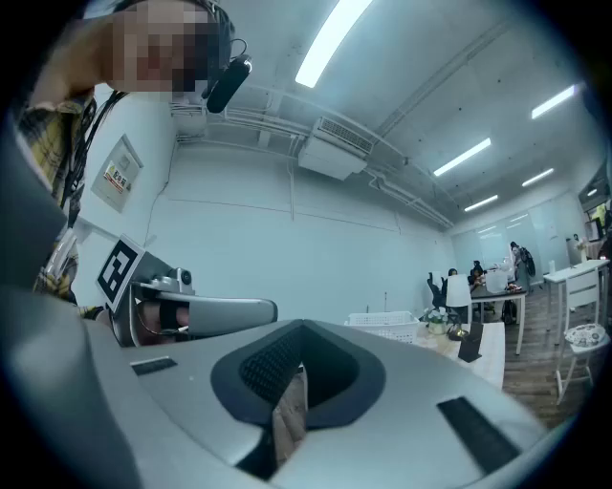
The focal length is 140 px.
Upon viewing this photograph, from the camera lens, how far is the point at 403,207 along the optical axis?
337.1cm

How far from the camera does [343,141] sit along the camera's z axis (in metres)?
1.65

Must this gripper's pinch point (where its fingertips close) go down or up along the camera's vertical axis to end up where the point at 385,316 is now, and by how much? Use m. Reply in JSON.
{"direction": "down", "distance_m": 0.381}

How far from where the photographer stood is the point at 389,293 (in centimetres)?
234.6

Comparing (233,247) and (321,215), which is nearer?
(233,247)

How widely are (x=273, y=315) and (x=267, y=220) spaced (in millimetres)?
1794

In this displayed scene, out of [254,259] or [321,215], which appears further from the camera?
[321,215]

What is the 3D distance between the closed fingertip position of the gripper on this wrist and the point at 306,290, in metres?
1.76

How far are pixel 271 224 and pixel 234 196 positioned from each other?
0.61 m

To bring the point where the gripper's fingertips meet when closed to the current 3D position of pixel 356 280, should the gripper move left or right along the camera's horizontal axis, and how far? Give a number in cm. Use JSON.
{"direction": "right", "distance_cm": 79.3}

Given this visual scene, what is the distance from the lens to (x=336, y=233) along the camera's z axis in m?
2.19

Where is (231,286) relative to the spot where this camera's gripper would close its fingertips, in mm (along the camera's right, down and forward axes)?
(-798, 412, 1354)

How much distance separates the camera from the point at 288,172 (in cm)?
211.9

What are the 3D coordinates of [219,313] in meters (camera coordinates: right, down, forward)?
(-0.065, 0.053, 0.094)

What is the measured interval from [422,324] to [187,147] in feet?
11.43

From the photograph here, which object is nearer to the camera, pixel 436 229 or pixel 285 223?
pixel 285 223

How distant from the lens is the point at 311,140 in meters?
1.61

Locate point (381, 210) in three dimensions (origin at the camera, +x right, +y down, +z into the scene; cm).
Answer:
(164.1, -72.1, 287.2)

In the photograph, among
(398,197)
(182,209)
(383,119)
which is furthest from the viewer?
(398,197)

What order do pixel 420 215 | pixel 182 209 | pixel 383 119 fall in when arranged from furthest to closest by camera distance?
pixel 420 215
pixel 383 119
pixel 182 209

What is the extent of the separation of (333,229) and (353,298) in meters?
1.08

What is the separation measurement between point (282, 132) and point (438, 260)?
5.45 m

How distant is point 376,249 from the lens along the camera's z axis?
2.48 m

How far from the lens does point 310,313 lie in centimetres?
171.6

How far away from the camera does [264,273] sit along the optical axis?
1.63 m

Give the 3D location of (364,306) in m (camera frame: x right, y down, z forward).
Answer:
(0.933, 0.974, 2.063)

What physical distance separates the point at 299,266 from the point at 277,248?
36.2cm
